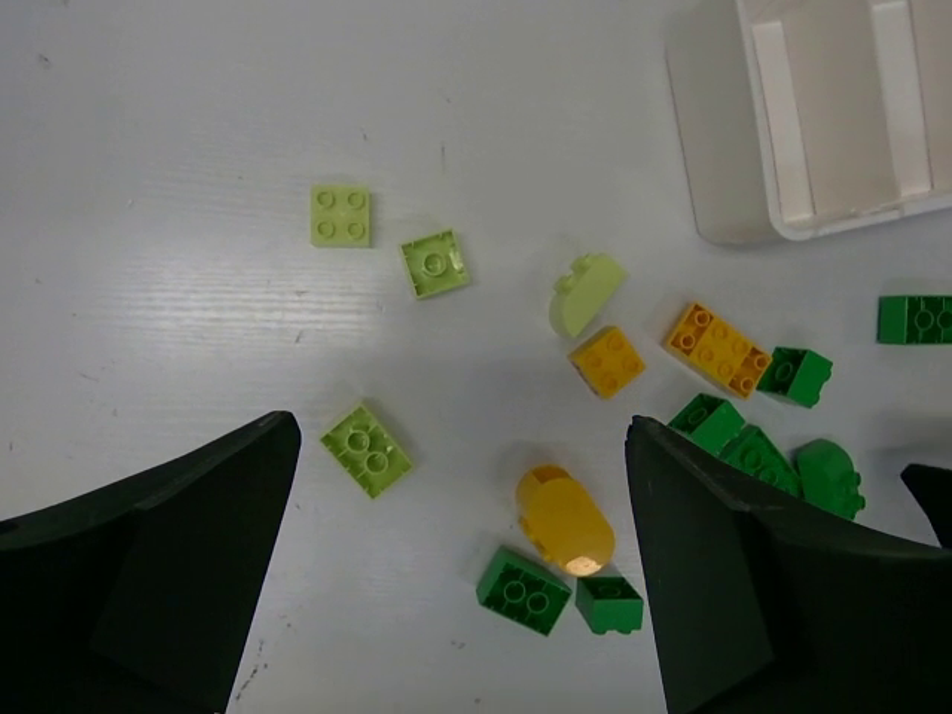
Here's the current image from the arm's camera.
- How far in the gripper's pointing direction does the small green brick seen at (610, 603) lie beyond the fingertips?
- About 2.7 centimetres, forward only.
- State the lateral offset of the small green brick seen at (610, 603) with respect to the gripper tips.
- Roughly 8.5 centimetres right for the small green brick seen at (610, 603).
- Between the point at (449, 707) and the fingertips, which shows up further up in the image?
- The fingertips are further up in the image.
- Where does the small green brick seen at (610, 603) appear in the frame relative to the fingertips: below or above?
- The small green brick seen at (610, 603) appears below the fingertips in the frame.
